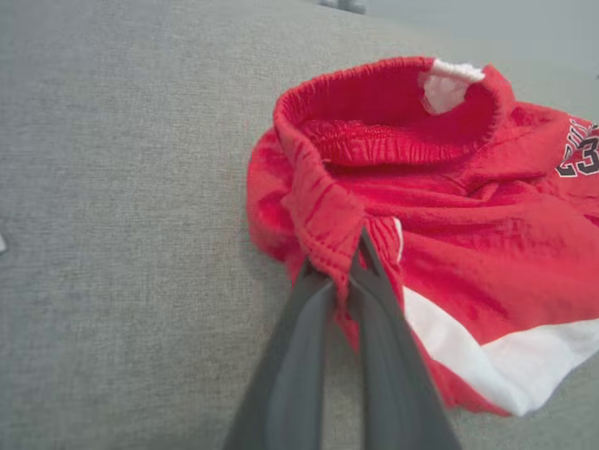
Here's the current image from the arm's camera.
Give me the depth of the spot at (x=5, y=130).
15 centimeters
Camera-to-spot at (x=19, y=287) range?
12 centimeters
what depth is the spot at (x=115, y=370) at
12 centimeters
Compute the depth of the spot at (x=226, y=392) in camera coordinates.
12 centimeters
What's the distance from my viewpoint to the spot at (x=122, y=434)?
11 centimeters
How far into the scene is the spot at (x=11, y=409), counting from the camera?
11 centimeters
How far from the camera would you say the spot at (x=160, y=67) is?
19 centimeters
